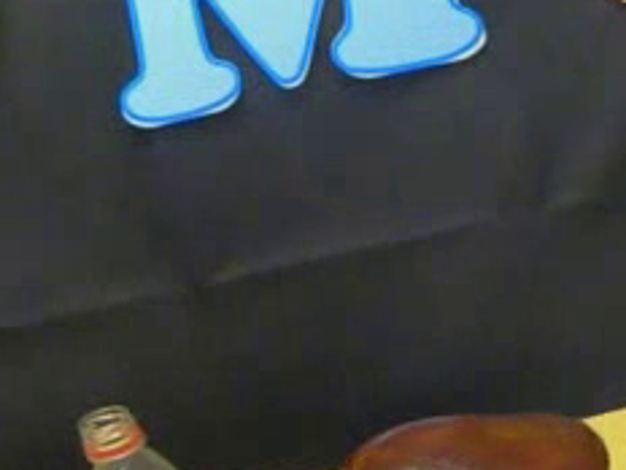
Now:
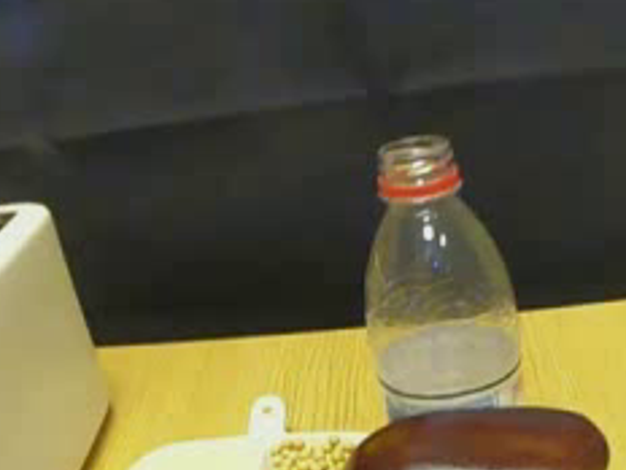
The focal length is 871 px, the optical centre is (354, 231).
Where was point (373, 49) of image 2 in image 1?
[185, 248]
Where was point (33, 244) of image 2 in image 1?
out of view
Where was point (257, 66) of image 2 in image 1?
[85, 265]
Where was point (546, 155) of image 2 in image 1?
[352, 325]
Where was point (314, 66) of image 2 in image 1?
[133, 262]
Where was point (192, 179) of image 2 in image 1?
[46, 365]
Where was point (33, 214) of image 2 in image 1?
out of view
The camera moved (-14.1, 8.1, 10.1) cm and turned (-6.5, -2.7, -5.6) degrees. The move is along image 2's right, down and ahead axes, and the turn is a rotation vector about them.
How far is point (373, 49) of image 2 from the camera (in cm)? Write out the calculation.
Same point in image 1: (185, 248)
Lens distortion: too large to triangulate
Estimated depth: about 73.6 cm
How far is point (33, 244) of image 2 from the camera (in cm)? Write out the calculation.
Same point in image 1: out of view, so can't triangulate
Estimated depth: about 49.1 cm
